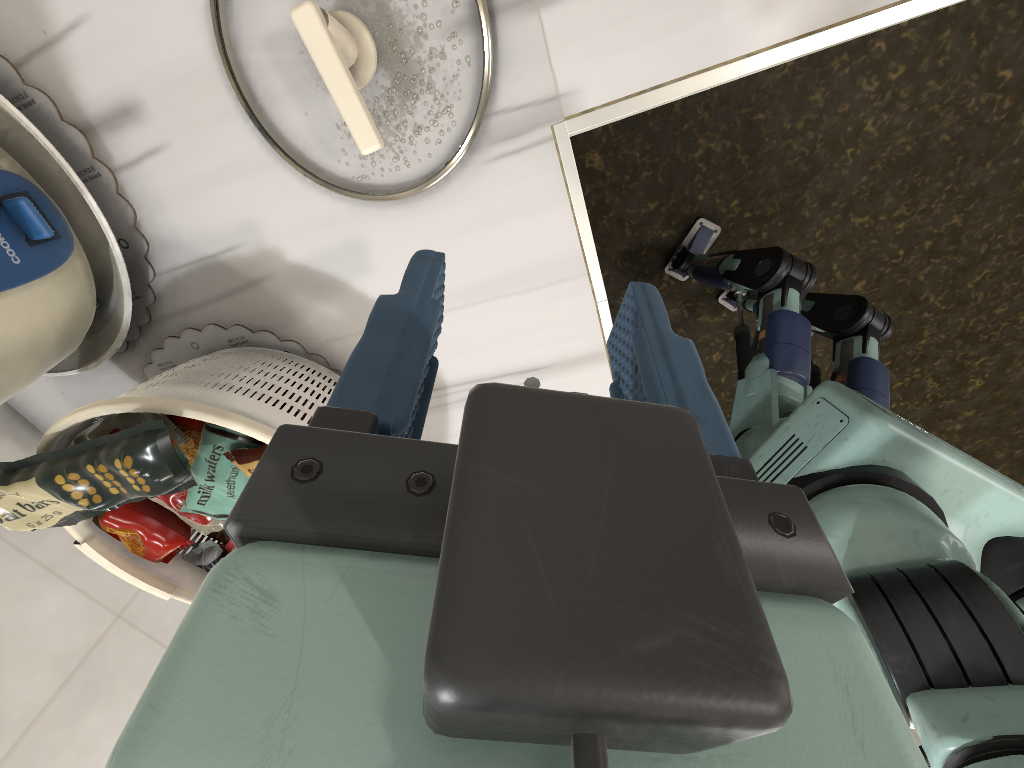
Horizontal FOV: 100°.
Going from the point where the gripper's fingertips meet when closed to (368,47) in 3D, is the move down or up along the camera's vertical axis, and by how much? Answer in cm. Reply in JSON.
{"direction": "up", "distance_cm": 17.2}

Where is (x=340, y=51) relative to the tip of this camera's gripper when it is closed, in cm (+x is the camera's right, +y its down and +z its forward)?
(-10.4, -15.8, 9.0)

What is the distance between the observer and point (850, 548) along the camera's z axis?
15.99 inches

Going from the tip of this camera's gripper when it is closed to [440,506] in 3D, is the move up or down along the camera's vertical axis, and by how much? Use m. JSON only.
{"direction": "down", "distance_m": 0.049}

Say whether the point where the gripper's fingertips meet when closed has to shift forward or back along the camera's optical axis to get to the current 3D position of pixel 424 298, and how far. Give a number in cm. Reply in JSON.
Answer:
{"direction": "back", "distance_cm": 3.3}

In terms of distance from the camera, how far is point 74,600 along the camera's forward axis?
493 millimetres

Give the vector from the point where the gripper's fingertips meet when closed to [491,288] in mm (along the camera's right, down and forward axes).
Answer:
(-25, -52, 215)

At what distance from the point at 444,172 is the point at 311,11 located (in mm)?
110

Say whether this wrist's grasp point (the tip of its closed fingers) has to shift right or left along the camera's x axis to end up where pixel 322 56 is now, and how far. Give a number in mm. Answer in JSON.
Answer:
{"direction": "left", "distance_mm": 113}

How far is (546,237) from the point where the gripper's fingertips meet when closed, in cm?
20.9

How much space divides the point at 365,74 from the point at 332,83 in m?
0.030

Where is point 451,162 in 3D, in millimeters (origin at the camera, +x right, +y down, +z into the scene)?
(-43, -158, 308)

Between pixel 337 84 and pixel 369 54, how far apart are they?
34 mm

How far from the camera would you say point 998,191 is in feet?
3.467

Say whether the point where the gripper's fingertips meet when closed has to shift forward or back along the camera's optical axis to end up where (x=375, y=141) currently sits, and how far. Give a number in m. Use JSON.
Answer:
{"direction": "forward", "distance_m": 0.108}

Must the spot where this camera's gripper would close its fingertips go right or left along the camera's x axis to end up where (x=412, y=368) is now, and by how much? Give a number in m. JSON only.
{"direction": "left", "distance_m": 0.031}

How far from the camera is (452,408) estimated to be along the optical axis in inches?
17.57

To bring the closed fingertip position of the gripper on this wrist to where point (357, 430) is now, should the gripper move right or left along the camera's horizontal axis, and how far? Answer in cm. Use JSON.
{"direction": "left", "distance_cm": 3.7}

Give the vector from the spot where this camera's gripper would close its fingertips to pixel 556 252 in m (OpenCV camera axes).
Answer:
(0.029, -0.077, 0.195)

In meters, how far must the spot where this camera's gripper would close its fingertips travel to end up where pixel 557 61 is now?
0.220
